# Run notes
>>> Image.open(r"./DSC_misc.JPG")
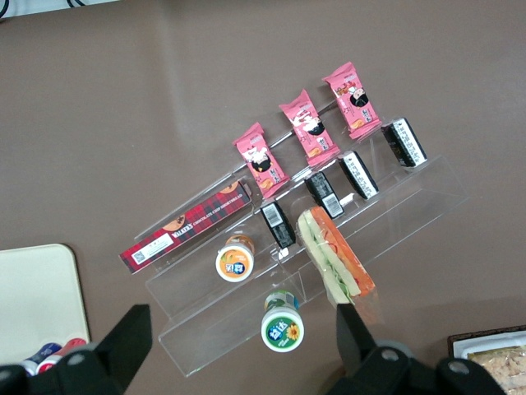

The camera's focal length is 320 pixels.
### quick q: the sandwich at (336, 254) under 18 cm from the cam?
no

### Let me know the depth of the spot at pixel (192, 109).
61.3 cm

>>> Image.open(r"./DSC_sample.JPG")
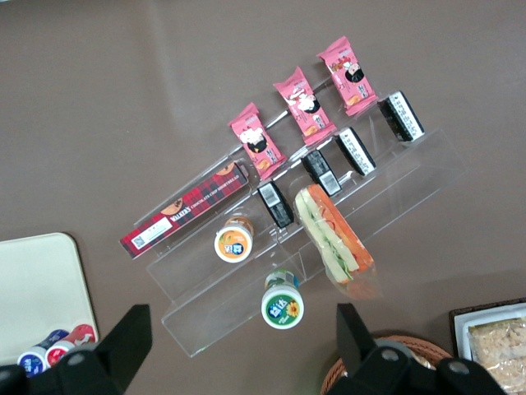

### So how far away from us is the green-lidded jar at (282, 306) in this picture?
40.9 cm

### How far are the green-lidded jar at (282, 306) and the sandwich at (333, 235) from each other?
11.4 cm

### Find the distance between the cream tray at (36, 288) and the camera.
66.3 cm

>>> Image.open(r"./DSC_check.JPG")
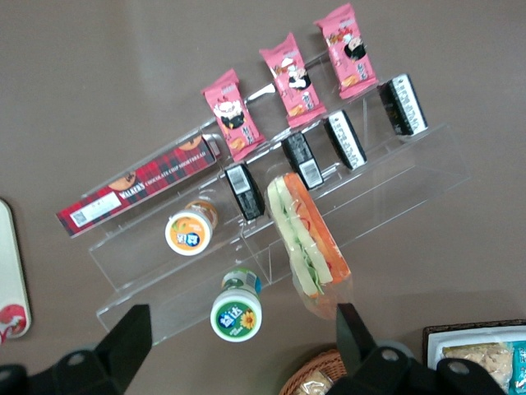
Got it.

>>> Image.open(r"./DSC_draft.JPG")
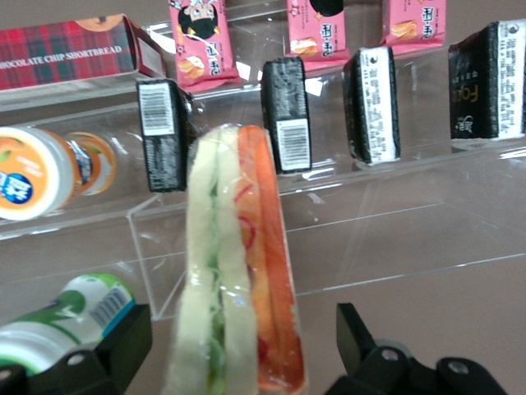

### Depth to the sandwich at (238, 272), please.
14.5 cm

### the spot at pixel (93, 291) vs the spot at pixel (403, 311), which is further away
the spot at pixel (403, 311)

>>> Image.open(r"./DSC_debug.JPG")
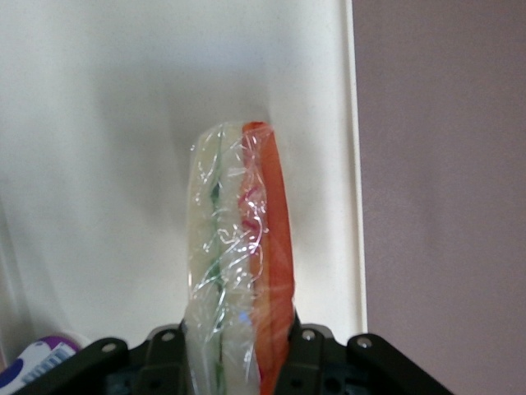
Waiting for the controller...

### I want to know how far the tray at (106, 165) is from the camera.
21.2 cm

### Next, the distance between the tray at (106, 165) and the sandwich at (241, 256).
13.6 cm

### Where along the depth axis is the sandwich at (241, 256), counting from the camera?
12.9 cm

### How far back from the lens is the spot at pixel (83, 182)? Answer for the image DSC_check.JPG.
54.6 cm

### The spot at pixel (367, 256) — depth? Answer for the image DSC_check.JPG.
56.5 cm

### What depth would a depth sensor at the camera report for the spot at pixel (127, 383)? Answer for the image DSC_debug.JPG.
9.2 cm

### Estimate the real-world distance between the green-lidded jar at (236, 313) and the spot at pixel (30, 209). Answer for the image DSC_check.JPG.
45.4 cm

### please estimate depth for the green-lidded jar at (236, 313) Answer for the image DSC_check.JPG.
33.8 cm

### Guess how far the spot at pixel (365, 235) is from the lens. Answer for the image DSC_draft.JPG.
36.3 cm

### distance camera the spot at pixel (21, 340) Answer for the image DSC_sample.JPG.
68.0 cm

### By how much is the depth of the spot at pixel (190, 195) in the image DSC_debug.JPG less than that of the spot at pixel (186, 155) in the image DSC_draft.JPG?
7.2 cm

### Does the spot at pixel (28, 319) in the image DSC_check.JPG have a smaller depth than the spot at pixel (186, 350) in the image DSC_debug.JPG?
no

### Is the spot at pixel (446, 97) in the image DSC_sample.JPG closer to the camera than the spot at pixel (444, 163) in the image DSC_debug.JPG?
no

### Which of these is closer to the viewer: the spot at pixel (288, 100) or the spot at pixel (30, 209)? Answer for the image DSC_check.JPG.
the spot at pixel (288, 100)

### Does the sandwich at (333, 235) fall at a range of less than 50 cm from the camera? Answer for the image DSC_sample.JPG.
yes

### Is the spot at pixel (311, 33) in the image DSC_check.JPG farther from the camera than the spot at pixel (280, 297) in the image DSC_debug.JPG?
yes

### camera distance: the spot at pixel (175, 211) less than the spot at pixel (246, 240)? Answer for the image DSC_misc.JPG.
no

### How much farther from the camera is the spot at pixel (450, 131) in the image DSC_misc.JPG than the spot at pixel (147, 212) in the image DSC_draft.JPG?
33.8 cm

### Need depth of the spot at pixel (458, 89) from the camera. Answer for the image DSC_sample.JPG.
58.2 cm

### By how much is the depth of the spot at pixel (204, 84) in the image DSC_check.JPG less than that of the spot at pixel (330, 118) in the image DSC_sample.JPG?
7.9 cm

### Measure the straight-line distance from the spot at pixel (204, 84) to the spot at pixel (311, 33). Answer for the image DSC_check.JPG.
19.0 cm

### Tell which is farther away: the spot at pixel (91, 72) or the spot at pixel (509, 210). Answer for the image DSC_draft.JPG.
the spot at pixel (509, 210)

